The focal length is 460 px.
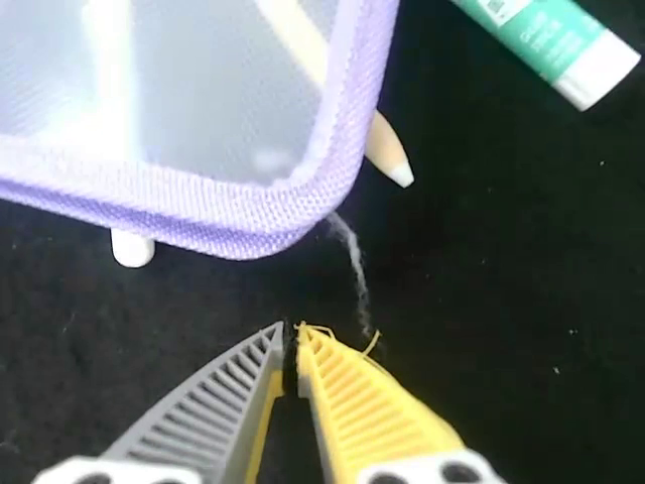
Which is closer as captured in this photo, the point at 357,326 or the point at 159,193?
the point at 159,193

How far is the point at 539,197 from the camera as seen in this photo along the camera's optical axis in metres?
0.150

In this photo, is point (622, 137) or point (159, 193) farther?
point (622, 137)

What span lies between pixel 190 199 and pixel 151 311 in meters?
0.058

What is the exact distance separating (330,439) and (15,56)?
158 millimetres

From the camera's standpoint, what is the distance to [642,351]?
0.472ft

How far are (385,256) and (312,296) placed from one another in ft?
0.088

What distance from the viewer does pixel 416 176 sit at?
5.97 inches

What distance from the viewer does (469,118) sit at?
0.504ft

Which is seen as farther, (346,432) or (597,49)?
(597,49)

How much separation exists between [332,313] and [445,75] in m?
0.089

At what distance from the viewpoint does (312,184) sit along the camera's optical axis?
0.109m

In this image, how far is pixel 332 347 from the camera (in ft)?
0.392

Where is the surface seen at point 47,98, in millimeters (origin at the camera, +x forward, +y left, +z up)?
(152, 87, 46)

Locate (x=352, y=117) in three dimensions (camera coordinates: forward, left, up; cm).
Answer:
(11.2, -1.0, 2.9)

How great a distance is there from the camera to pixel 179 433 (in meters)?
0.087

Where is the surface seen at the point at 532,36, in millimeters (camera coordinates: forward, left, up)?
(138, -66, 60)

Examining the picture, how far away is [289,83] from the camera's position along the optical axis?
15.1cm

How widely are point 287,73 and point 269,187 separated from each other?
0.199 feet

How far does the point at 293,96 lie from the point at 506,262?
8.8 cm

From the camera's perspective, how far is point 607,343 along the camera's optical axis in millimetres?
144
